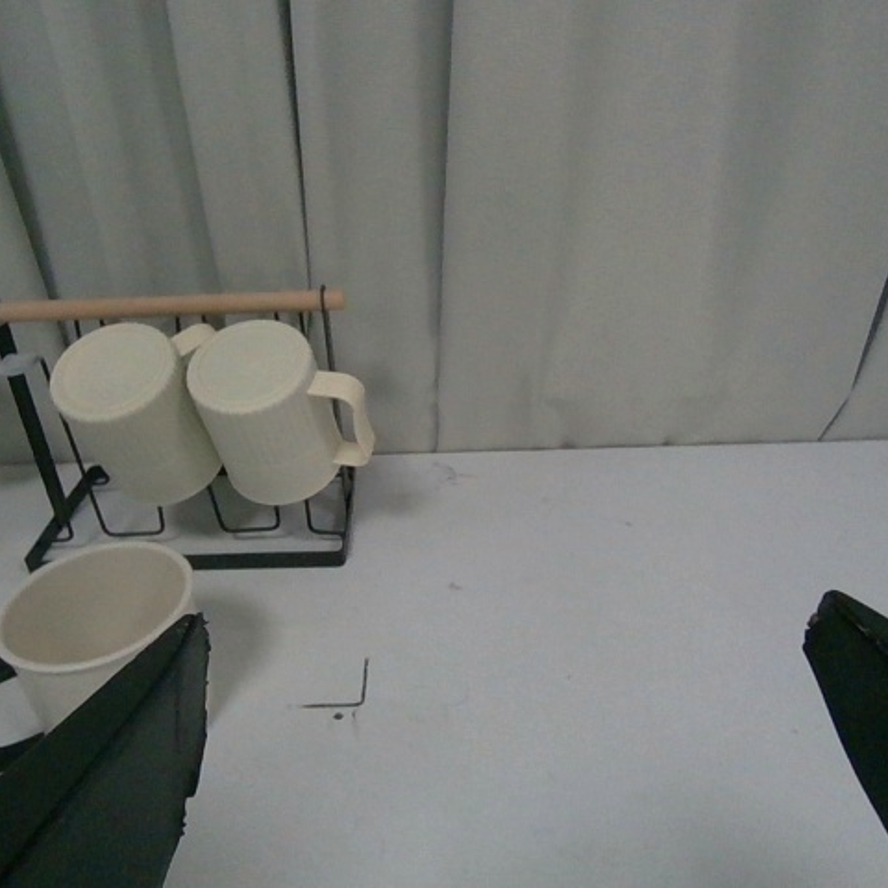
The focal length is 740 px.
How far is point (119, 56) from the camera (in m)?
0.455
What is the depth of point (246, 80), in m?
0.459
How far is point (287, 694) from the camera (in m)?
0.426
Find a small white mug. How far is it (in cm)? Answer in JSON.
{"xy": [259, 389], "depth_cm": 42.4}
